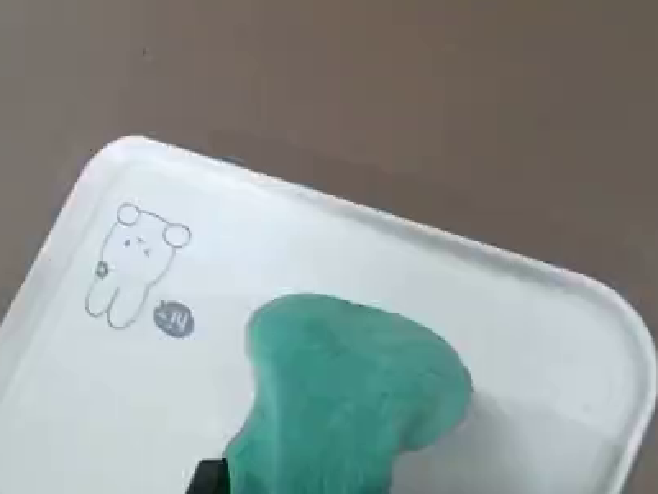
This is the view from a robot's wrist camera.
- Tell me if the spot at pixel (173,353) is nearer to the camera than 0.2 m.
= No.
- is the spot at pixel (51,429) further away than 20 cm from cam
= Yes.
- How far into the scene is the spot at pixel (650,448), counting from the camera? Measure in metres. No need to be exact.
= 0.20
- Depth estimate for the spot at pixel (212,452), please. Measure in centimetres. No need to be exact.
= 27
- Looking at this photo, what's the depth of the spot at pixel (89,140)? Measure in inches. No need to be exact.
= 15
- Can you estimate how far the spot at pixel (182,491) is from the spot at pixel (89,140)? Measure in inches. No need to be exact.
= 9
